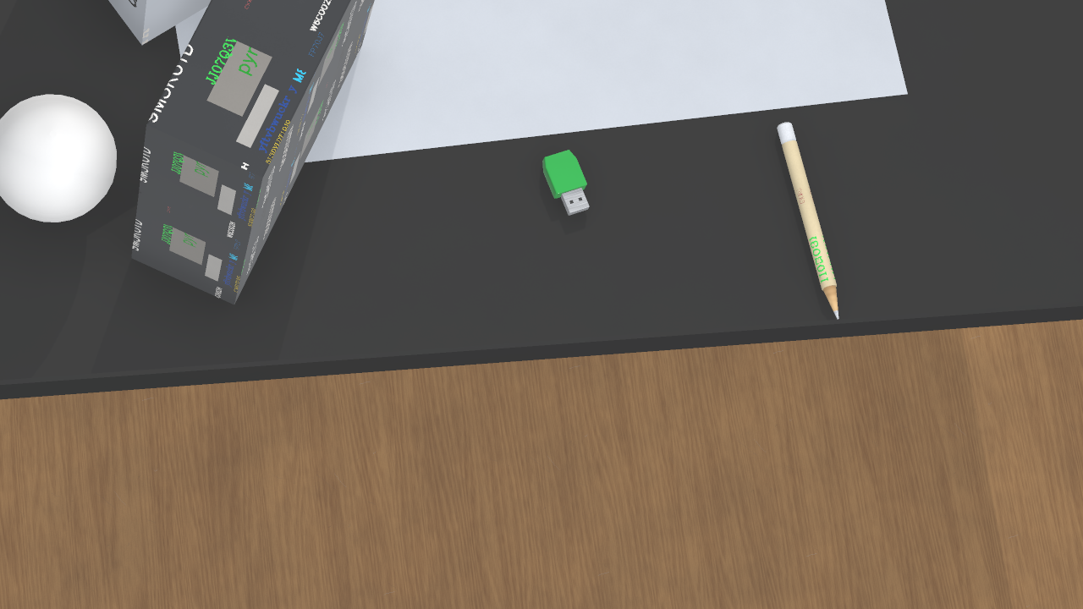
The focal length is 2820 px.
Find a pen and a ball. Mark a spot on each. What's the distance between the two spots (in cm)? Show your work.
Pen: pixel (809, 213), depth ≈ 156.5 cm
Ball: pixel (55, 158), depth ≈ 143.9 cm
Offset across the image ≈ 39.7 cm
Depth offset = 156.5 - 143.9 = 12.6 cm
Total distance = √(offset across the image² + depth offset²) = √(39.7² + 12.6²) = 41.7 cm
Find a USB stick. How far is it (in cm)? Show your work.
Pixel: (566, 180)
Edge pixels: (555, 154), (579, 211)
Apparent size = √((579 - 555)² + (211 - 154)²) = 62 px
Actual size ≈ 3.5 cm
Depth = focal length · actual size / apparent size = 2820 · 3.5 / 62 = 159.2 cm
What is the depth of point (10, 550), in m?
2.250
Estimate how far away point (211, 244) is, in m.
1.430
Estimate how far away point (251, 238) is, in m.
1.416
